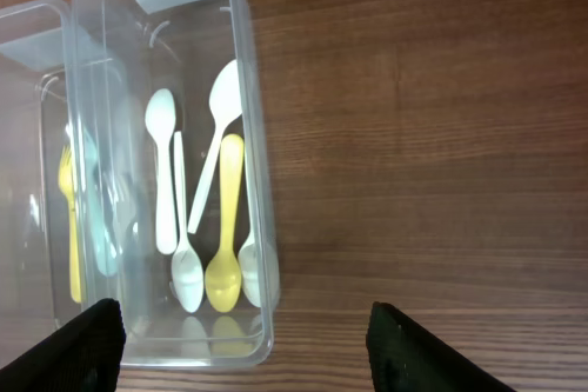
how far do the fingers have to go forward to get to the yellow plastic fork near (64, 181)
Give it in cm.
29.3

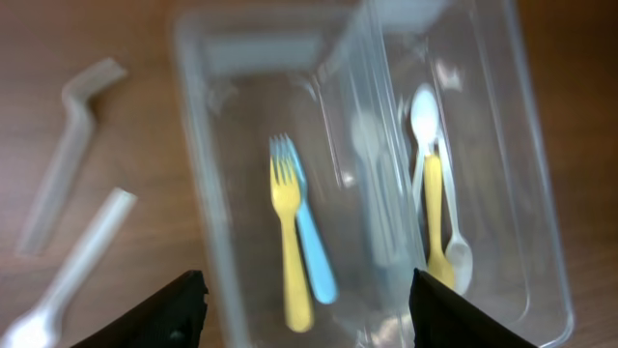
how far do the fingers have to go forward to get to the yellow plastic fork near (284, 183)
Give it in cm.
17.6

